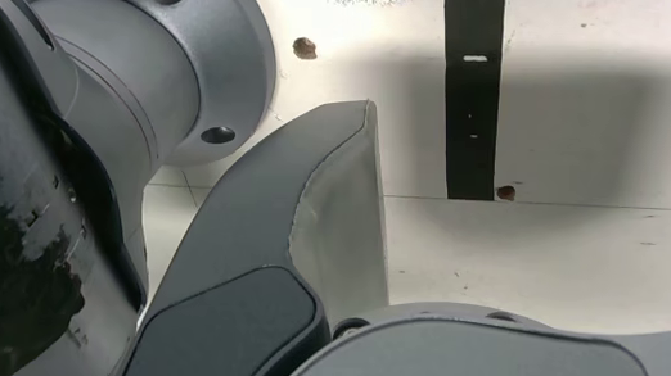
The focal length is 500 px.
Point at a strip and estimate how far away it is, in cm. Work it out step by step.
Pixel: (474, 23)
Edge pixels: (445, 22), (503, 22)
Span in the image = 503 − 445 = 58 px
Real span ≈ 2.0 cm
Depth = focal length × real span ÷ span in the image = 500 × 2.0 ÷ 58 = 17.2 cm
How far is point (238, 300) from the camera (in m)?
0.07
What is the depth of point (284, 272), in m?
0.07
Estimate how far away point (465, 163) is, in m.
0.21
